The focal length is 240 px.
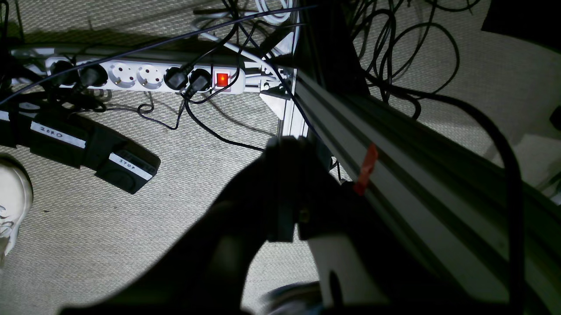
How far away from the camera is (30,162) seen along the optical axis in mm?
538

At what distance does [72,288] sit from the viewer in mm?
767

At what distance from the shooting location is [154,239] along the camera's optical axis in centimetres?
72.3

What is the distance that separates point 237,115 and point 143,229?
44.9 centimetres

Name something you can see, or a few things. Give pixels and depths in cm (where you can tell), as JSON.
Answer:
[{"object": "aluminium frame rail", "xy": [394, 175]}, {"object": "white shoe", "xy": [13, 197], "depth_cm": 52.9}, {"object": "white power strip", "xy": [144, 76], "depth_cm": 41.1}]

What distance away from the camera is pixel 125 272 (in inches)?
30.40

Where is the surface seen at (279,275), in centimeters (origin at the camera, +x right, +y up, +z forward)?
(-2.3, -44.1, 90.5)

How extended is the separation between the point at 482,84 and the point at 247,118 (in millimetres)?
670

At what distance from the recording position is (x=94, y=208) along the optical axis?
630 mm

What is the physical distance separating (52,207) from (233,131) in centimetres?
51.1

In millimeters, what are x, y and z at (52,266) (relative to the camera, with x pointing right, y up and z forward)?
(-707, -323, 708)

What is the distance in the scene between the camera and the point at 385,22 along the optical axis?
546 millimetres

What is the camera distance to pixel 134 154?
0.56m

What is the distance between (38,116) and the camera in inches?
18.09

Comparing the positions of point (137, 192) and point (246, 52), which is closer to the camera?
point (246, 52)

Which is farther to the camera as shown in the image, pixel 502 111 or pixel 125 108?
pixel 502 111

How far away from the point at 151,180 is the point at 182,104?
0.23 meters
